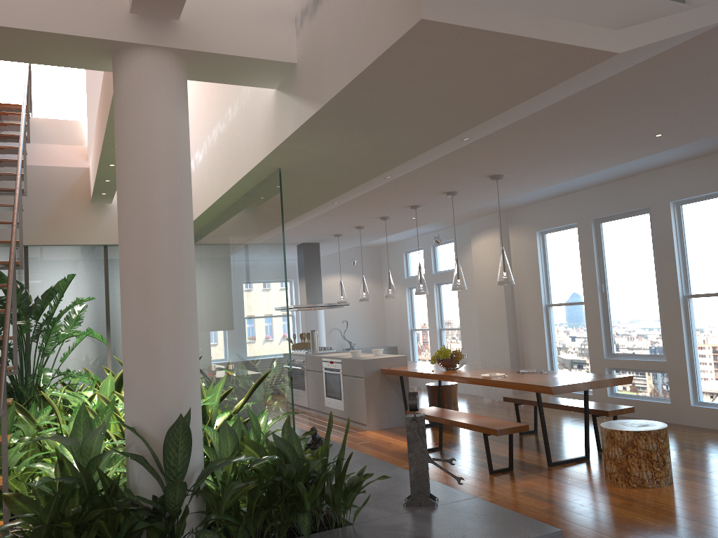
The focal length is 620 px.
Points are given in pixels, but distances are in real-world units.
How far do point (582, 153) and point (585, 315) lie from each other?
3.22 meters

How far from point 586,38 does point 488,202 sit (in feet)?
15.6

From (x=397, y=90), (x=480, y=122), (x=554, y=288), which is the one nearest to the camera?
(x=397, y=90)

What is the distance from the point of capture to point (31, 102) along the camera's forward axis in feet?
20.8

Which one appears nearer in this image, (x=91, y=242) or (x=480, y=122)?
(x=480, y=122)

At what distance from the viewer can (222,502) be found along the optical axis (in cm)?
259

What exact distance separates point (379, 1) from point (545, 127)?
2278mm

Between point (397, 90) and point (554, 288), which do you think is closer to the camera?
point (397, 90)

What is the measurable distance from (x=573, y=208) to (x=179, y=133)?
610cm

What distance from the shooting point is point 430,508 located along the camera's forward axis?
10.1 feet

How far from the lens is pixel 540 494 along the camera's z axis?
14.5ft

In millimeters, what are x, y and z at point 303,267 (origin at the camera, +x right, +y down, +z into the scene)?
(-857, -27, 9556)

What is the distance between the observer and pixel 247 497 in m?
2.96

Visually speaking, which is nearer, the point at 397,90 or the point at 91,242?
the point at 397,90

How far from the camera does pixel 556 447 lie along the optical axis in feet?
19.1

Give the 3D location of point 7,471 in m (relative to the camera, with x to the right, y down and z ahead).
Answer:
(-1.53, 0.88, 2.70)

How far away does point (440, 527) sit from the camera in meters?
2.79

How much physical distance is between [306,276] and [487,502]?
6.64 meters

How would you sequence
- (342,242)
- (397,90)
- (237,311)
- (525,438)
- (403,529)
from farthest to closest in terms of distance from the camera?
1. (342,242)
2. (525,438)
3. (237,311)
4. (403,529)
5. (397,90)

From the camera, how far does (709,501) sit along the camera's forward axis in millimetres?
4025

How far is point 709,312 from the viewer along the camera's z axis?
20.5 ft

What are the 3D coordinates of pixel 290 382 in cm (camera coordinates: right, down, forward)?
(-40, 67, 367)

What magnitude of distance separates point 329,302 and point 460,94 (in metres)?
9.36
